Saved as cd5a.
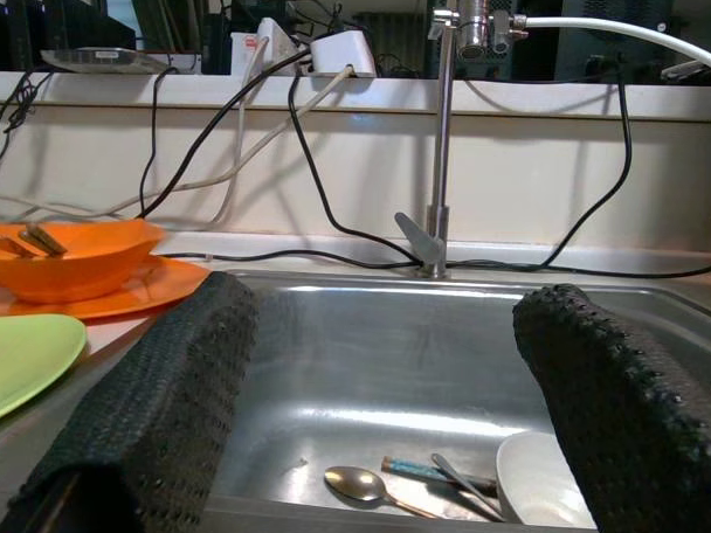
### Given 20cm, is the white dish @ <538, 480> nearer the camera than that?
No

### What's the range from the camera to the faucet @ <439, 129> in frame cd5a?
53.1cm

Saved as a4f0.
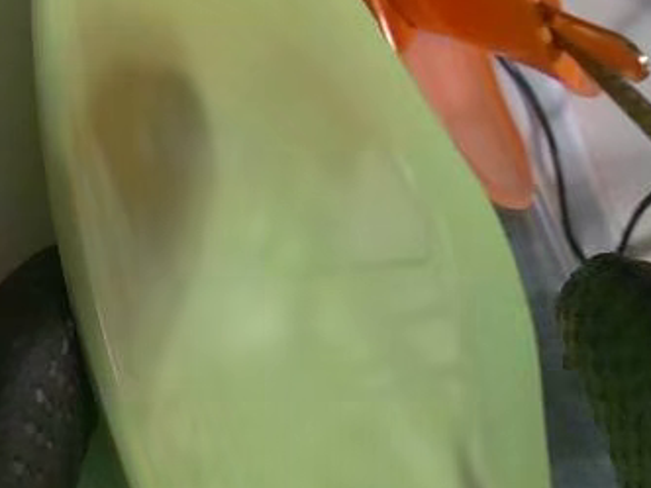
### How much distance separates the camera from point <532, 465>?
23.9cm

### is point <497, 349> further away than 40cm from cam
No

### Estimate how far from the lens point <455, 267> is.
25.3cm

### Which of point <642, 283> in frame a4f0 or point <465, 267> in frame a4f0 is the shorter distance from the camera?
Point <642, 283> in frame a4f0

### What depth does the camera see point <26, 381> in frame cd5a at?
27.3cm

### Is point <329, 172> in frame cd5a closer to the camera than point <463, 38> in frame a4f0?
No

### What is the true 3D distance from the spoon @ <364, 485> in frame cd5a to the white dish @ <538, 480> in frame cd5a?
17.0cm

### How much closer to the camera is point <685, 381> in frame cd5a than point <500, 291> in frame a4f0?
20.8cm

